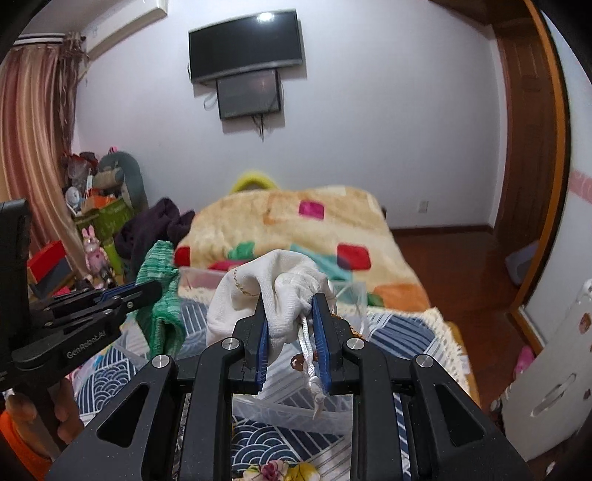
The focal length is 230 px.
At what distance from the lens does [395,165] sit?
1407 mm

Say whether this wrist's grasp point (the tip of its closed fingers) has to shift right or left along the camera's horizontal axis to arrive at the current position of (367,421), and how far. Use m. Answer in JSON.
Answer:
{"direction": "right", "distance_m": 0.018}

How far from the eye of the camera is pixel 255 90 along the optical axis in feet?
3.739

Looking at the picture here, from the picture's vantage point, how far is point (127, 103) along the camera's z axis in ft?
3.843

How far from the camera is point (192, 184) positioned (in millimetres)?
1522

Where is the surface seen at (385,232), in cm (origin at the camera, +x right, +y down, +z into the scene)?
(30.5, -4.3, 68.3)

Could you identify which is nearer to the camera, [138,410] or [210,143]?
[138,410]

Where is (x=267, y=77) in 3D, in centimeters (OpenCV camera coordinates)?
(-13.2, -101.1, 109.7)

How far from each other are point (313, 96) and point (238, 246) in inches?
44.71

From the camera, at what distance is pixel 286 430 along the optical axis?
0.168 m

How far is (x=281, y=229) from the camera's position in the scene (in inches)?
25.61

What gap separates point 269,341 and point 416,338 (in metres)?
0.233

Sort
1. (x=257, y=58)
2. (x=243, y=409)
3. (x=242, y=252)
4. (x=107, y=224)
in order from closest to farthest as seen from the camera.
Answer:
(x=243, y=409)
(x=242, y=252)
(x=257, y=58)
(x=107, y=224)

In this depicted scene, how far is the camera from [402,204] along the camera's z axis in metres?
1.551

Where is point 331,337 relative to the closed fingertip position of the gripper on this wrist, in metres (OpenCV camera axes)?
(0.014, -0.003, -0.051)

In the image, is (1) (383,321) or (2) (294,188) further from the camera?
(2) (294,188)

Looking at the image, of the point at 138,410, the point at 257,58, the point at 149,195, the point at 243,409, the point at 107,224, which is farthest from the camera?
the point at 149,195

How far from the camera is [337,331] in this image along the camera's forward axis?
0.083 metres

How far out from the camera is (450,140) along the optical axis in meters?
1.259

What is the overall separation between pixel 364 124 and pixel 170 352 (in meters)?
1.546

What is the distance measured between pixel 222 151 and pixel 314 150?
0.609 m

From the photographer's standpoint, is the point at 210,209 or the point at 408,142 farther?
the point at 408,142

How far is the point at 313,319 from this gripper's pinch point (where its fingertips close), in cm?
3.4

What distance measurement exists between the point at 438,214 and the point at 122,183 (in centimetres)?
248.1

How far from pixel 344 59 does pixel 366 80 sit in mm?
200

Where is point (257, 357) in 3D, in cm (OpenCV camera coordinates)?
(-1.1, 3.8, 7.0)

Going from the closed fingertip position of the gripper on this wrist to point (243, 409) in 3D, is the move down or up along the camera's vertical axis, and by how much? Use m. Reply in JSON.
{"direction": "down", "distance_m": 0.104}
